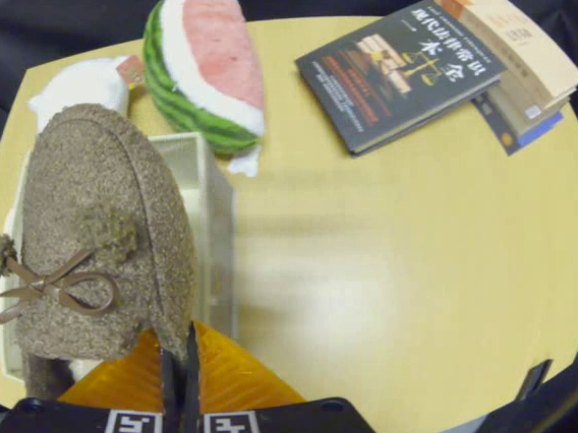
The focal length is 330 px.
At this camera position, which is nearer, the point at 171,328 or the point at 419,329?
the point at 171,328

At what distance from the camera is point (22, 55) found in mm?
492

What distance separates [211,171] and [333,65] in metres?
0.278

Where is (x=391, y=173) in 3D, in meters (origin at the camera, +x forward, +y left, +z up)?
(0.427, -0.141, 0.061)

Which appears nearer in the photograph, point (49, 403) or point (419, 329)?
point (49, 403)

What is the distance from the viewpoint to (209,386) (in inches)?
3.61

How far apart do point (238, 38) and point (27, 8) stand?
504mm

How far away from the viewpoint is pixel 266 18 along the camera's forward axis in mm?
573

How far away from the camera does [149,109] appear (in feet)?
1.466

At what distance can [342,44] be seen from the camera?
41.1 cm

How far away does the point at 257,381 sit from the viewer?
3.86 inches

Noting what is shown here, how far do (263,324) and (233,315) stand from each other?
38 mm

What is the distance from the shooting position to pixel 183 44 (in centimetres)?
31.7

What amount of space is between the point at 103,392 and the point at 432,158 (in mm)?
468

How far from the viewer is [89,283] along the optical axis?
0.102m

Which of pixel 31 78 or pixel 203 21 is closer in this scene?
pixel 203 21

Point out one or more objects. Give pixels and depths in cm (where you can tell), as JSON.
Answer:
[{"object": "dark book", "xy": [396, 74], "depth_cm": 38.6}, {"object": "yellow table", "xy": [406, 268], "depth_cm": 39.3}, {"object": "brown fuzzy shoe", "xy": [100, 236]}, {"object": "watermelon-slice plush", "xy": [208, 69], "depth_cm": 32.4}, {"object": "white storage box", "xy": [210, 206]}]

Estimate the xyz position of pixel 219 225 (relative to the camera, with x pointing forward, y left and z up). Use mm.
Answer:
(295, 63, -9)
